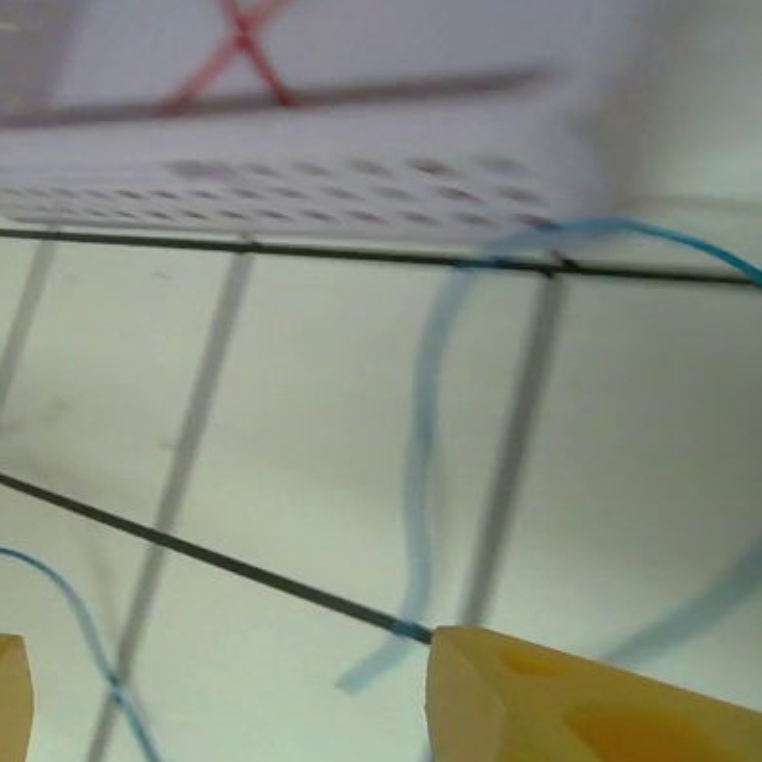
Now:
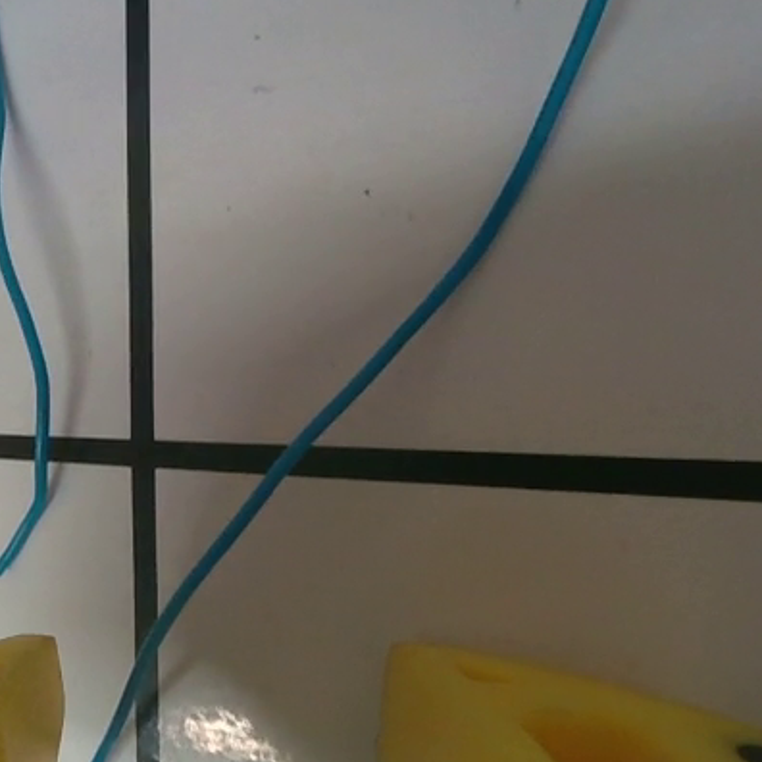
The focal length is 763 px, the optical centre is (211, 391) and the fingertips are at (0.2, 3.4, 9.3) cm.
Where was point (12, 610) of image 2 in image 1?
[358, 722]
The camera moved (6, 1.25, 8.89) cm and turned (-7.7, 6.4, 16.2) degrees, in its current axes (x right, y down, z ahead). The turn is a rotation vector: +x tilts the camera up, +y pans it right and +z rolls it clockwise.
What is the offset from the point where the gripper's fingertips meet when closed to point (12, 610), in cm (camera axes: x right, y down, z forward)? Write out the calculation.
Match in image 1: (358, 722)
Lens distortion: small
Without the rotation = (358, 722) rotated by (7.7, -6.4, -16.2) degrees = (334, 564)
Parallax in x = 334 - 12 = 322 px
Pixels from centre = 334 - 211 = 123 px
Depth = (focal length × move right - pixels from centre × move ahead) / parallax = (763 × 6 - 123 × 8.89) / 322 = (4578 - 1093.47) / 322 = 3484.53 / 322 = 10.8 cm
Right of the camera = (x - centre x) × depth / focal length = (12 - 211) × 10.8 / 763 = -2.8 cm
Down from the camera = (y - centre y) × depth / focal length = (610 - 391) × 10.8 / 763 = 3.1 cm
Offset = (right, down, depth) - fingertips = (-2.8, 3.1, 10.8) - (0.2, 3.4, 9.3) = (-3.0, -0.3, 1.5) cm
Would closing now pinch that exact spot? maybe
